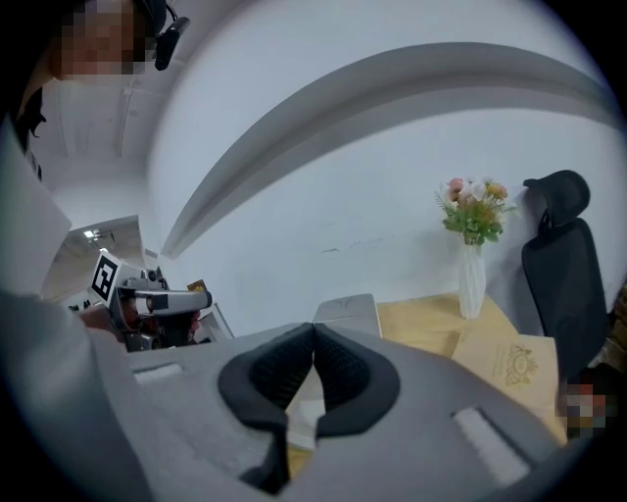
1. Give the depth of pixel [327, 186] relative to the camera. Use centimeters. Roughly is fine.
53 cm
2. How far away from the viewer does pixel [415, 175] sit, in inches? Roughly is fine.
15 in
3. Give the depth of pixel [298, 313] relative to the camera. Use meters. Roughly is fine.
0.74 m
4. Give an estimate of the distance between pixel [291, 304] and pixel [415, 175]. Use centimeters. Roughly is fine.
78 cm
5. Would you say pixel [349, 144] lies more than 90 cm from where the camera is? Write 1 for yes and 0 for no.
0
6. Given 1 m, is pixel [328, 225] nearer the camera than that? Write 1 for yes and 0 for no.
1
